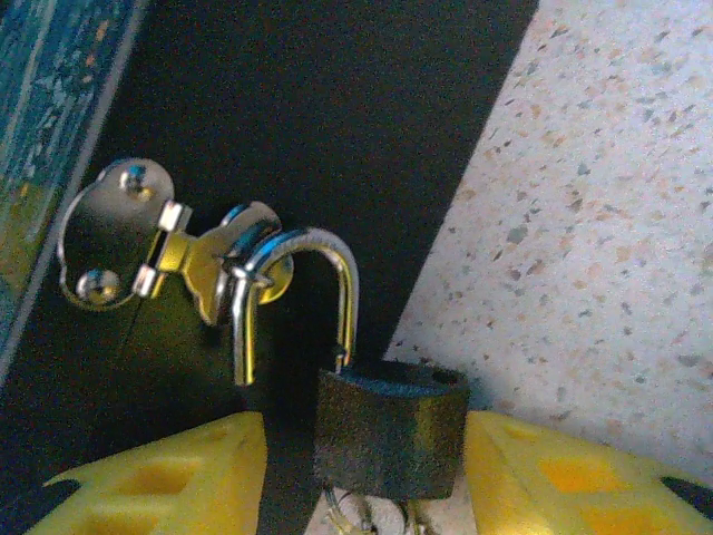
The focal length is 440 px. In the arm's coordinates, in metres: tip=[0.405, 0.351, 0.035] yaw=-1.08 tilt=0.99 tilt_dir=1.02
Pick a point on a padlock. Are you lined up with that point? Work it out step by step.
Padlock: at (390, 428)
Spot straight below the gripper: (364, 434)
Offset right in the picture ≈ 0.006 m
Offset up in the picture ≈ 0.001 m
Picture right, in the arm's axes = (cos(yaw), sin(yaw)) = (cos(-1.08), sin(-1.08)) = (0.471, -0.882)
Picture up, in the arm's axes = (-sin(yaw), cos(yaw)) = (0.882, 0.471)
Move = offset right × picture right + offset up × picture up = 0.006 × (0.471, -0.882) + 0.001 × (0.882, 0.471) = (0.004, -0.005) m
New position = tip + move = (0.405, 0.351) + (0.004, -0.005) = (0.409, 0.346) m
Length of the move = √(0.004² + (-0.005)²) = 0.006 m
Lined up (within 0.02 m)? 0.006 < 0.02, so yes
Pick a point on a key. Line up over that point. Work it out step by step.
Key: at (362, 516)
Spot straight below the gripper: (364, 434)
Offset right in the picture ≈ -0.019 m
Offset up in the picture ≈ -0.021 m
Picture right, in the arm's axes = (cos(yaw), sin(yaw)) = (cos(-1.08), sin(-1.08)) = (0.471, -0.882)
Picture up, in the arm's axes = (-sin(yaw), cos(yaw)) = (0.882, 0.471)
Move = offset right × picture right + offset up × picture up = -0.019 × (0.471, -0.882) + (-0.021) × (0.882, 0.471) = (-0.027, 0.007) m
New position = tip + move = (0.405, 0.351) + (-0.027, 0.007) = (0.378, 0.358) m
Length of the move = √((-0.027)² + 0.007²) = 0.028 m
Already lined up (within 0.02 m)? 0.028 ≥ 0.02, so no
